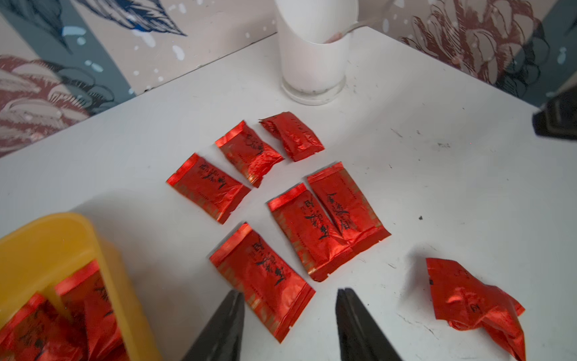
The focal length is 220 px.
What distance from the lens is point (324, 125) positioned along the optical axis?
361mm

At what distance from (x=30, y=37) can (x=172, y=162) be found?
10.65 inches

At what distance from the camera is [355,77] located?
0.421m

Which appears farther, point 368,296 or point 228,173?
point 228,173

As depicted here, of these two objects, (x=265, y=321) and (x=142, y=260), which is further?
(x=142, y=260)

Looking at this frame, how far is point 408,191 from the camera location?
29.4 cm

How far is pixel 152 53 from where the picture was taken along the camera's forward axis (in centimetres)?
43.4

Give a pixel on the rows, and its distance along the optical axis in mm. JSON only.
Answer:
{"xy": [263, 279], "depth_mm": 237}

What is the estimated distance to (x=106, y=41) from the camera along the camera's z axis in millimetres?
384

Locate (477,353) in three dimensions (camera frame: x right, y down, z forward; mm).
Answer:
(173, 147, 208)

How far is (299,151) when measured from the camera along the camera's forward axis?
12.12 inches

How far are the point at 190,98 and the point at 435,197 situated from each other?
16.65 inches

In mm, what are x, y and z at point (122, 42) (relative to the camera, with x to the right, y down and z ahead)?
(-298, -233, 397)

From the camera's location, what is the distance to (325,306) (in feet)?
0.765

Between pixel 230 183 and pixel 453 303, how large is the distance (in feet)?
0.851

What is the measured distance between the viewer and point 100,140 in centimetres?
36.8

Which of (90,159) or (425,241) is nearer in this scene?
(425,241)

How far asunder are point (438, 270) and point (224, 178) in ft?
0.845
